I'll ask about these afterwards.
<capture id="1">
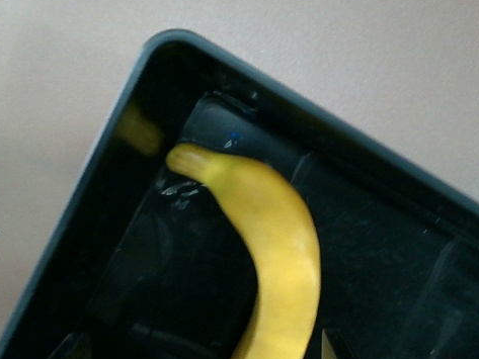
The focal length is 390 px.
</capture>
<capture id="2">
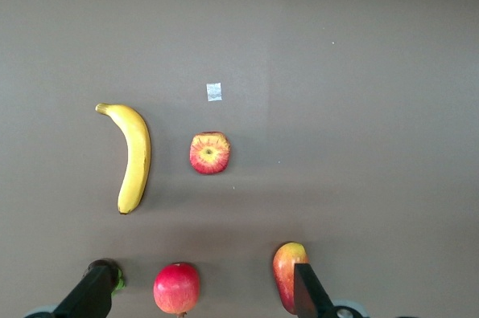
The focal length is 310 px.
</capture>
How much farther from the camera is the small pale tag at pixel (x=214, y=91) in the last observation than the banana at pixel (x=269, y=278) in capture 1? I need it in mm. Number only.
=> 324
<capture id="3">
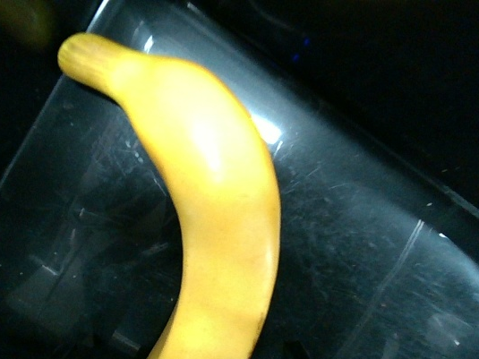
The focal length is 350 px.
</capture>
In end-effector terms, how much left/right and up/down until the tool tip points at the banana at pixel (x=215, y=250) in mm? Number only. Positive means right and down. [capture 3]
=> (14, -56)
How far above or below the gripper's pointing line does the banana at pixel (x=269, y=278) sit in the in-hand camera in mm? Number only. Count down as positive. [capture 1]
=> -12
